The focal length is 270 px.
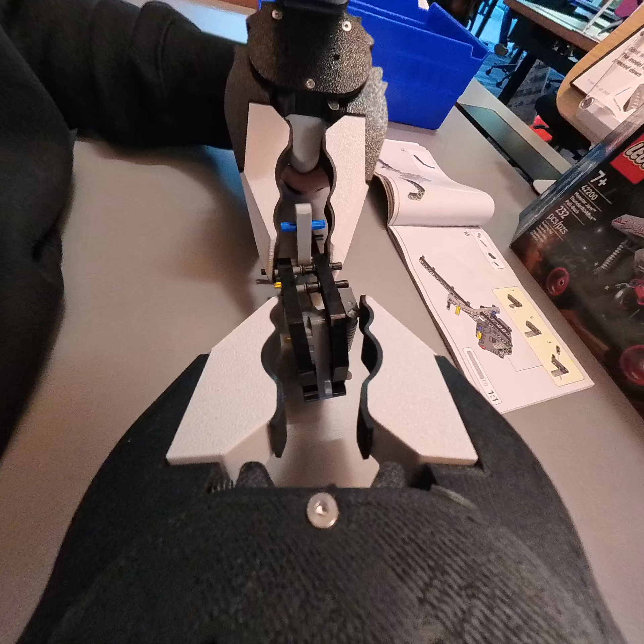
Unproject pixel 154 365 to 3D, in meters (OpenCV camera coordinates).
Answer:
(-0.101, 0.026, 0.163)

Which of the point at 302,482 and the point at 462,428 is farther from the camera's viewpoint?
the point at 302,482

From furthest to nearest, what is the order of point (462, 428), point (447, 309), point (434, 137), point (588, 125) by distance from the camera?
1. point (434, 137)
2. point (588, 125)
3. point (447, 309)
4. point (462, 428)

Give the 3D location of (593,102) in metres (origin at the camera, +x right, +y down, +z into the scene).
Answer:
(0.314, -0.253, 0.312)

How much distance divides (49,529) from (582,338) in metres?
0.407

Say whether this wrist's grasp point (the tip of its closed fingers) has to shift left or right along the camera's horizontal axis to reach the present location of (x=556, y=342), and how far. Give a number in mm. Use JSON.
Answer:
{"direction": "right", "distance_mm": 219}

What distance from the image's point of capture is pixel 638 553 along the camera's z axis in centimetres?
17.1

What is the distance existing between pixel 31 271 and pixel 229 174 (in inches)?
7.08

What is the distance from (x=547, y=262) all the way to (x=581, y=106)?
0.210 m

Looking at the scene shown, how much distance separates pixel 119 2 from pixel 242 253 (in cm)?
20.7

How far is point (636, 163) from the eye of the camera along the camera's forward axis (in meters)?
0.217

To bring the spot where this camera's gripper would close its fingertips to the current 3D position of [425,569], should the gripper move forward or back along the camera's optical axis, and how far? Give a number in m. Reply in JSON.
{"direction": "back", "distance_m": 0.110}

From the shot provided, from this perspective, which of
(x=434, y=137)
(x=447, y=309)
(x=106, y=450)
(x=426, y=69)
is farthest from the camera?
(x=434, y=137)

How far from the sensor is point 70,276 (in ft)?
0.586

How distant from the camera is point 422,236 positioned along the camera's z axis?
0.929 ft

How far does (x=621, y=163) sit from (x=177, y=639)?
372 millimetres

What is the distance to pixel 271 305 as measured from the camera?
12.0 cm

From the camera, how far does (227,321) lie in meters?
0.189

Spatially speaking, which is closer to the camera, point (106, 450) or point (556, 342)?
point (106, 450)

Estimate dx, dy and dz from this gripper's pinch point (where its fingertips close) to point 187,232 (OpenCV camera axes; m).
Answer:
(-0.110, -0.059, 0.068)

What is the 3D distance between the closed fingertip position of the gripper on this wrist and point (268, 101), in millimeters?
121

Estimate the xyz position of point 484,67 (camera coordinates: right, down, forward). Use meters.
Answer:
(2.136, -3.338, 3.545)

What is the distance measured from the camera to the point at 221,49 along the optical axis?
0.686 feet

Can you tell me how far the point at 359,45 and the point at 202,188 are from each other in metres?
0.165

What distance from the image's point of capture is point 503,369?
221mm

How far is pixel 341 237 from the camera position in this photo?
6.48 inches

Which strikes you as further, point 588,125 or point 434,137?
point 434,137
